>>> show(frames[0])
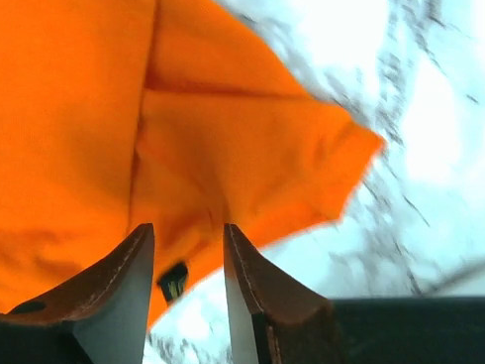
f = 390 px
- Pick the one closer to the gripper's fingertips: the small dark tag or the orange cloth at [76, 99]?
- the small dark tag
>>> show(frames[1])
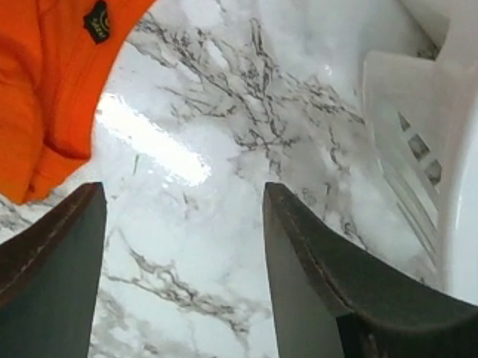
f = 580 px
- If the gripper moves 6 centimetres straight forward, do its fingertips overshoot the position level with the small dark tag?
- no
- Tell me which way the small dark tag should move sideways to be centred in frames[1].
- right
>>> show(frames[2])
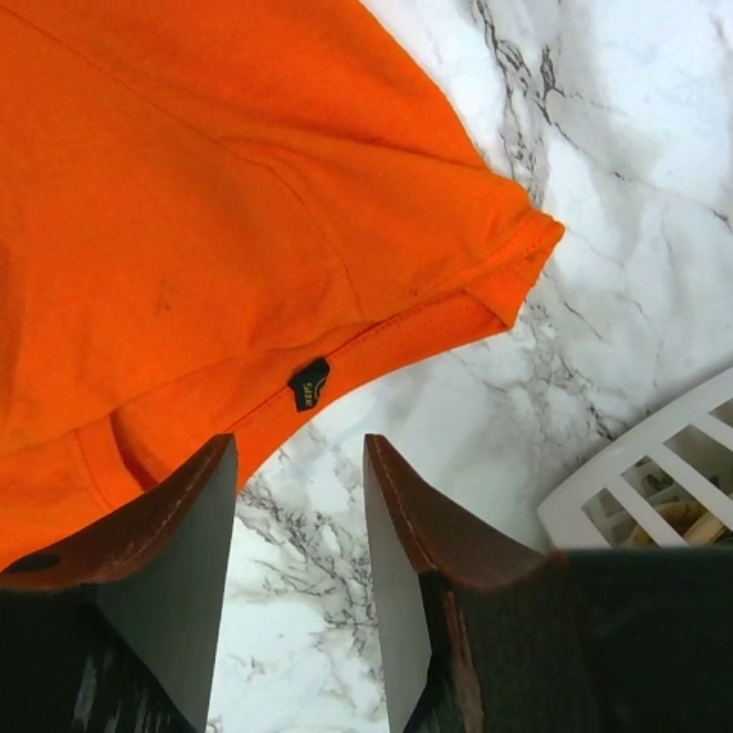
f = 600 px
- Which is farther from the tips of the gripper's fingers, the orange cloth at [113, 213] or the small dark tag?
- the orange cloth
